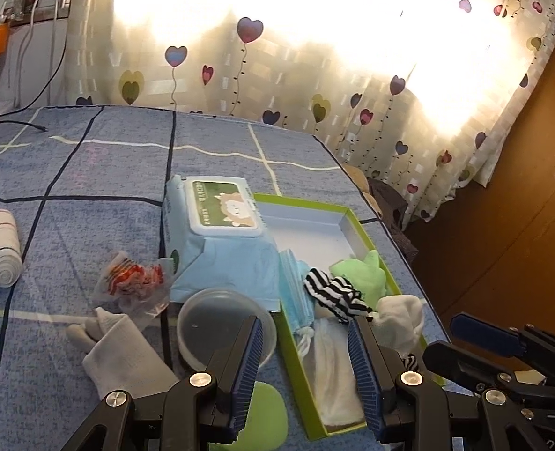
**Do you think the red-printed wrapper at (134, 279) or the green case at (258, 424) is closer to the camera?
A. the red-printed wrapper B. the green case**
B

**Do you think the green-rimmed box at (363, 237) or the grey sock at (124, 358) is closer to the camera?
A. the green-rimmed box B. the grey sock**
B

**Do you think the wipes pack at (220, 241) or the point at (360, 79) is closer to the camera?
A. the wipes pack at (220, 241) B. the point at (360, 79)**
A

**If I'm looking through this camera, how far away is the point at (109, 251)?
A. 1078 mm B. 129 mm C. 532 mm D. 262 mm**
D

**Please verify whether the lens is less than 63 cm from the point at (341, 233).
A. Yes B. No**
A

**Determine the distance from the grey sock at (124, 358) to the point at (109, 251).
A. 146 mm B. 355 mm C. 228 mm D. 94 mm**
A

